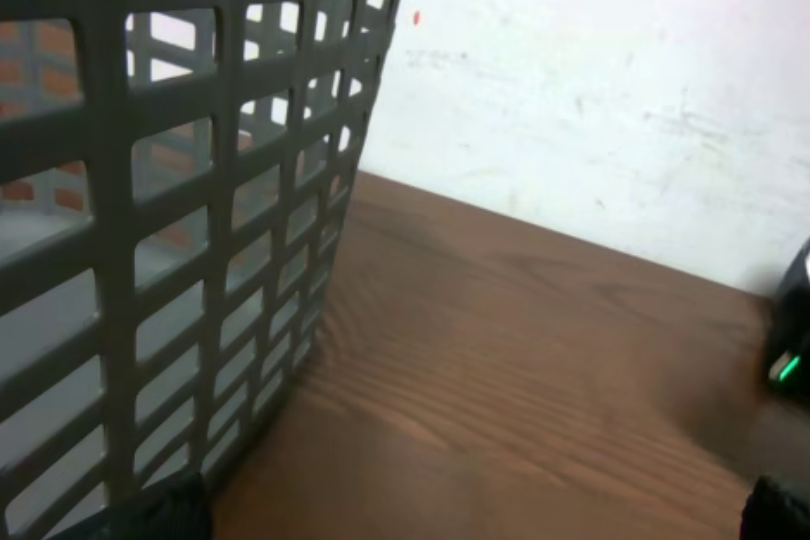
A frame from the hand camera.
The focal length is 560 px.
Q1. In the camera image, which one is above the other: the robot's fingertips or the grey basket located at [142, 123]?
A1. In the camera image, the grey basket located at [142, 123] is above the robot's fingertips.

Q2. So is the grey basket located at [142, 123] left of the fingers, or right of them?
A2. Looks like left.

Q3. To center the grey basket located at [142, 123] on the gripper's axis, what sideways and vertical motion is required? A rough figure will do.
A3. It's 0.06 m to the left and 0.06 m up.

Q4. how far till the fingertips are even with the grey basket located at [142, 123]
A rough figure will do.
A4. That'd be 0.04 m.

